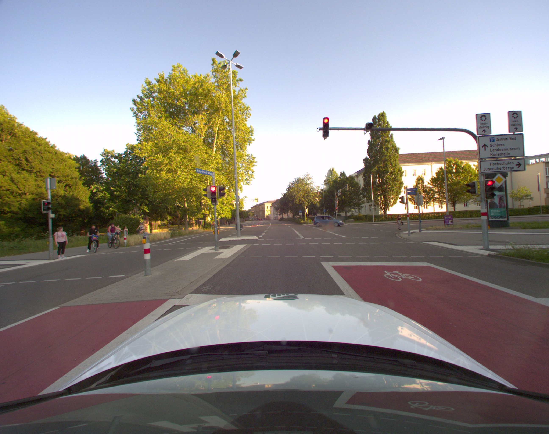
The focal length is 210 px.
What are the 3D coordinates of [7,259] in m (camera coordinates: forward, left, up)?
(11.85, 15.60, -2.46)

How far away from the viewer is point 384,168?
127 feet

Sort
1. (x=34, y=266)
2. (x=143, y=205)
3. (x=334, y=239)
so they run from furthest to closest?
(x=143, y=205)
(x=334, y=239)
(x=34, y=266)

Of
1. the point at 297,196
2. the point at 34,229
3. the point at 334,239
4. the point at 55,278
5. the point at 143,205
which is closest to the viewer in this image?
the point at 55,278

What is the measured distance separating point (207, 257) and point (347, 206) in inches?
1694

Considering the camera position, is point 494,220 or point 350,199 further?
point 350,199

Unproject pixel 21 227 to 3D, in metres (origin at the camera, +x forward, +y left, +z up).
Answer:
(24.55, 30.75, -1.37)

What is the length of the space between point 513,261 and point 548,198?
5780cm

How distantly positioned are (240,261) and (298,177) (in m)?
46.3

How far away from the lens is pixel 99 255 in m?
11.6

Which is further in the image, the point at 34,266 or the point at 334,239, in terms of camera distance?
the point at 334,239

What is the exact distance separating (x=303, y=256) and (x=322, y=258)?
0.76 m

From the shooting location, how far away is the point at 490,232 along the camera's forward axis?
45.5 feet

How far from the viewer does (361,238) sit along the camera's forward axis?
14.7 meters

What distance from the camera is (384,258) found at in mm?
7489

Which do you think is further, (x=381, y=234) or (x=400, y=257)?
(x=381, y=234)

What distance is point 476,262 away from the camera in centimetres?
677

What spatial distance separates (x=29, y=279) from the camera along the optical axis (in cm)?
674

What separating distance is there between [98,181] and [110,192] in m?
8.07

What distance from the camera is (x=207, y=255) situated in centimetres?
911

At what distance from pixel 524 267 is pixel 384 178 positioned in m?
39.9

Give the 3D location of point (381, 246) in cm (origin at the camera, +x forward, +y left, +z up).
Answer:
(1037, -519, -155)

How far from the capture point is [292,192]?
42.9 m
